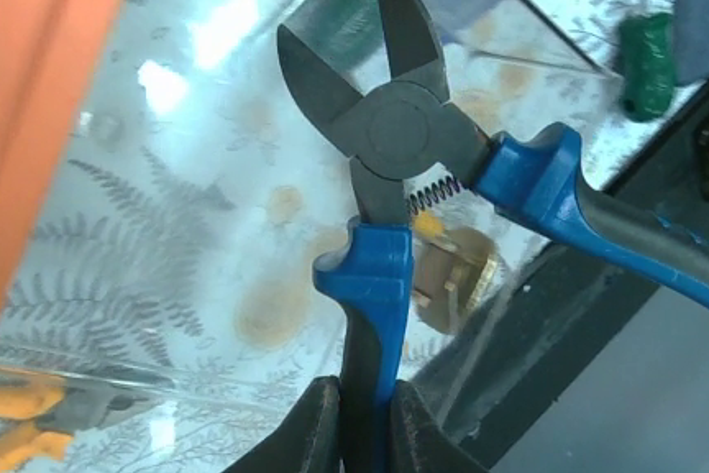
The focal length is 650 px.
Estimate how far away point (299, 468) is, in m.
0.090
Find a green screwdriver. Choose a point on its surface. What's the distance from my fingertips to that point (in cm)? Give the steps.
Where the fingertips would meet: pixel (363, 392), depth ≈ 14.9 cm
Green screwdriver: pixel (647, 50), depth ≈ 36.8 cm
Forward = object depth − fingertip depth = 36.8 − 14.9 = 21.9 cm
Right of the fingertips ≈ 16.2 cm
Down from the fingertips ≈ -17.0 cm
Total distance = √(forward² + right² + down²) = √(21.9² + 16.2² + (-17.0)²) = 32.1 cm
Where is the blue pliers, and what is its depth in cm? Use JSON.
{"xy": [399, 128], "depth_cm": 11.7}
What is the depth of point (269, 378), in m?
0.348
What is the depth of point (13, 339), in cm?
26.7
